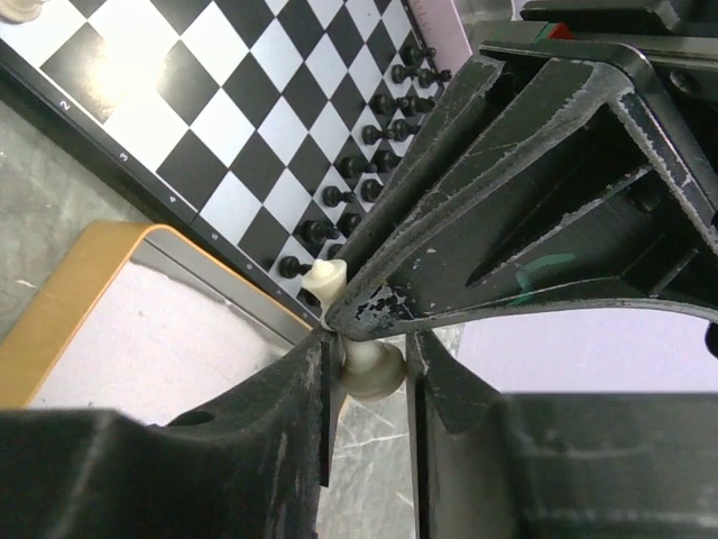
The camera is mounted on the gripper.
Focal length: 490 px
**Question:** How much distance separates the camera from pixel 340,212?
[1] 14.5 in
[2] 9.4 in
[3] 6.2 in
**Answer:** [1]

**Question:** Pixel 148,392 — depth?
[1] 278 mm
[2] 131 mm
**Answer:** [1]

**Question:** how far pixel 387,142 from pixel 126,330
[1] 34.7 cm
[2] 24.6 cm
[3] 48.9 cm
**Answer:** [2]

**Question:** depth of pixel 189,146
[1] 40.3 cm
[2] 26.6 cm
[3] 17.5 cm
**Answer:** [2]

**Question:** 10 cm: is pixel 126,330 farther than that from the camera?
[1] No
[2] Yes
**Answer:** [2]

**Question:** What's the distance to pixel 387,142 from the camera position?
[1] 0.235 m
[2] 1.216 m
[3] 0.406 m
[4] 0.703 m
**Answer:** [3]

